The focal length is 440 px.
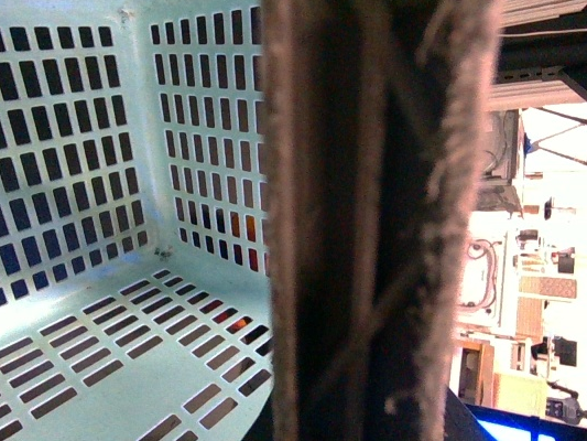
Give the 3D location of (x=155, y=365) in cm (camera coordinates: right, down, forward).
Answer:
(-8.8, 9.3, 28.1)

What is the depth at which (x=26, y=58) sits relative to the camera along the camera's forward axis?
0.272 metres

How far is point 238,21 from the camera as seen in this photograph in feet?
0.864

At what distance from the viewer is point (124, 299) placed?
335 mm

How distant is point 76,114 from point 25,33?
2.14 inches

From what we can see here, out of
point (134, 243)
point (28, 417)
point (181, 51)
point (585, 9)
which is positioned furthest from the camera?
point (585, 9)

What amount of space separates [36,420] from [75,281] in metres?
0.107

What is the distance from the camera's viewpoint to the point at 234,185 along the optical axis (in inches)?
12.60

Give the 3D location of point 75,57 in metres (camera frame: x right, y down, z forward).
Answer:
(-0.143, -0.107, 0.292)

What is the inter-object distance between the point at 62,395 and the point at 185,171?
0.173 metres

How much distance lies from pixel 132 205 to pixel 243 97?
5.25 inches

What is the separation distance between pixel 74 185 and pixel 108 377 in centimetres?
13.4

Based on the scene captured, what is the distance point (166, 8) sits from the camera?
0.290 metres

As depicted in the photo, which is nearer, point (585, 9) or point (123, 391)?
point (123, 391)

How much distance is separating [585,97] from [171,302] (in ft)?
2.404

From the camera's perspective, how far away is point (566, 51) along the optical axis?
0.715 m

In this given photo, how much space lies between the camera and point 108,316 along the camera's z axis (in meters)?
0.319

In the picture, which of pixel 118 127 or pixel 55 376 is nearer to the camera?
pixel 55 376

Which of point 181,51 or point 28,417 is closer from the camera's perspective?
point 28,417

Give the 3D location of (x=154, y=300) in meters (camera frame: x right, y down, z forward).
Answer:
(-0.105, 0.061, 0.335)

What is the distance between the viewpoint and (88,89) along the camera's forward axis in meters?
0.303

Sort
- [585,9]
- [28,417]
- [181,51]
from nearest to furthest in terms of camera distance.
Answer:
1. [28,417]
2. [181,51]
3. [585,9]

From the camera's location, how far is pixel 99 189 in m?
0.327
